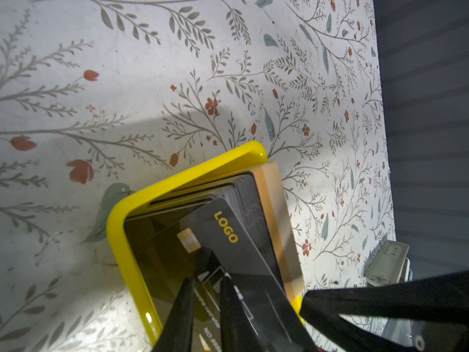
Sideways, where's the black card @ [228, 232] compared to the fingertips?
Right: 11 mm
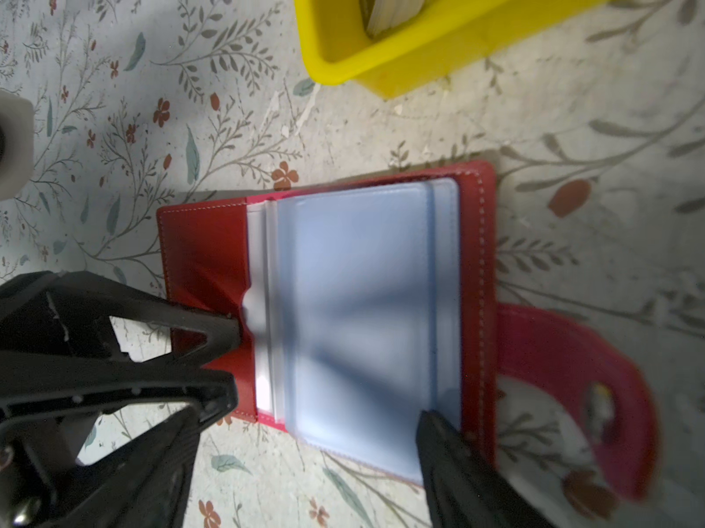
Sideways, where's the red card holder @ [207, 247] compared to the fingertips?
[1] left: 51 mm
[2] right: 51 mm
1
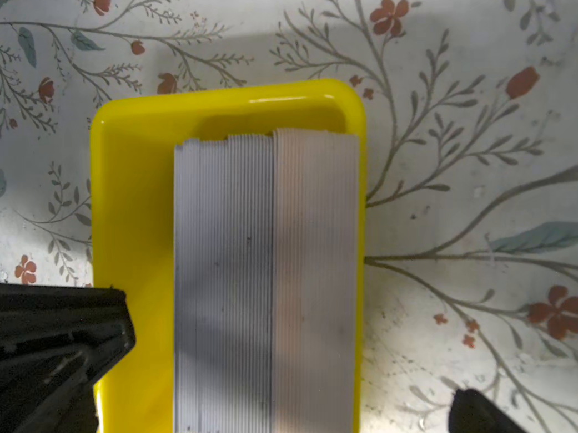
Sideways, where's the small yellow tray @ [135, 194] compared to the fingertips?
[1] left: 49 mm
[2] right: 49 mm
1
